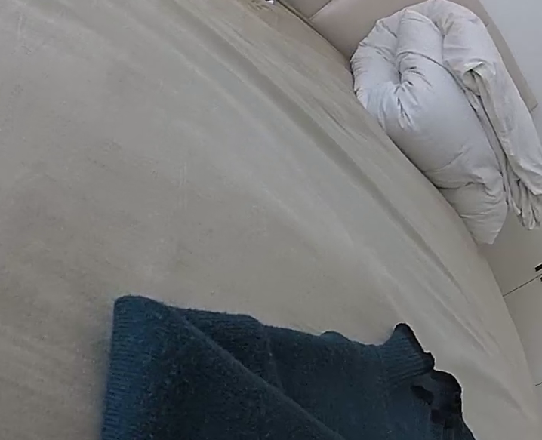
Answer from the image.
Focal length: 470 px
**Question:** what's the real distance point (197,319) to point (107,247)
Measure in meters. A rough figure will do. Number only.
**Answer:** 0.04

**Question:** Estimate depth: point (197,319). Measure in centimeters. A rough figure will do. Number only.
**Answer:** 16

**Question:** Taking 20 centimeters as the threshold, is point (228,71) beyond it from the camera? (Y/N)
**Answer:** Y

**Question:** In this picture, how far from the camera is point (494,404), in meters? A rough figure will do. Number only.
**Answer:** 0.55

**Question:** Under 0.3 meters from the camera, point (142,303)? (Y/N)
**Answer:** Y

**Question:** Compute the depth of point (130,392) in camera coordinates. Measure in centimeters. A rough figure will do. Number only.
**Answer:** 12

